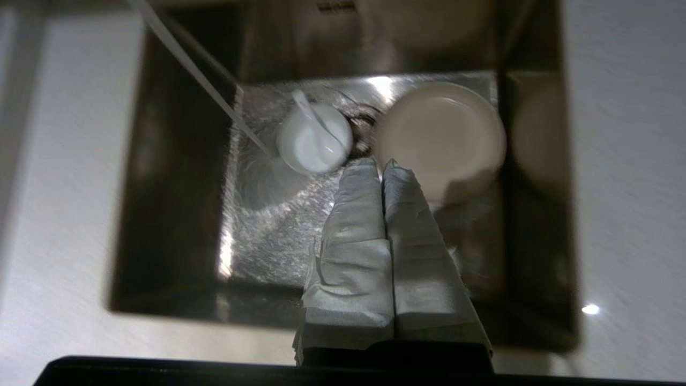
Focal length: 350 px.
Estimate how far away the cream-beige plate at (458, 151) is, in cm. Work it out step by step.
Actual span ≈ 19.9 cm
Edges: (395, 104), (494, 178)
Apparent span = √((494 − 395)² + (178 − 104)²) = 124 px
Depth = focal length × actual span / apparent span = 350 × 19.9 / 124 = 56.2 cm
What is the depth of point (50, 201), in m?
0.428
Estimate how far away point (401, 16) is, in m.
0.459
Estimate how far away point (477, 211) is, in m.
0.541
